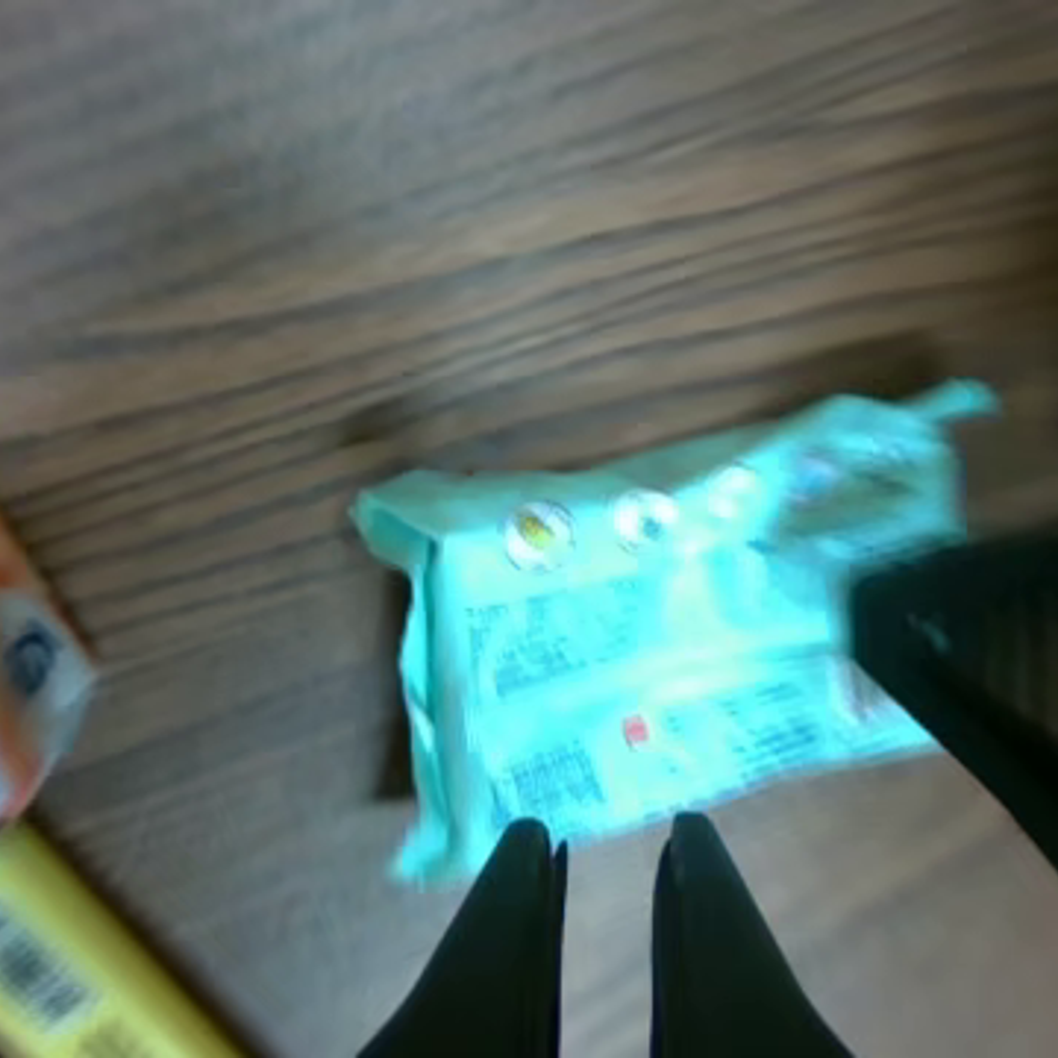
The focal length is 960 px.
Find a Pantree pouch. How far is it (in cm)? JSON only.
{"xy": [633, 680], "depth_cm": 17.7}
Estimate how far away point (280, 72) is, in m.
0.16
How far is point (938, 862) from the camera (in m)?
0.24
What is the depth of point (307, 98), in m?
0.16
